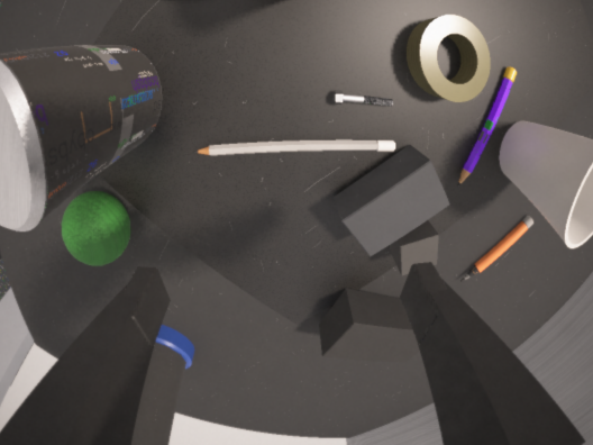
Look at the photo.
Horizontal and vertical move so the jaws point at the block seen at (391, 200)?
About 6 cm to the right and 0 cm up.

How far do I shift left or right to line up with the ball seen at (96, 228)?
About 12 cm to the left.

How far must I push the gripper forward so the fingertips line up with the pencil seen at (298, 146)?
Still 9 cm.

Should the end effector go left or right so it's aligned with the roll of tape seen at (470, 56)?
Should be right.

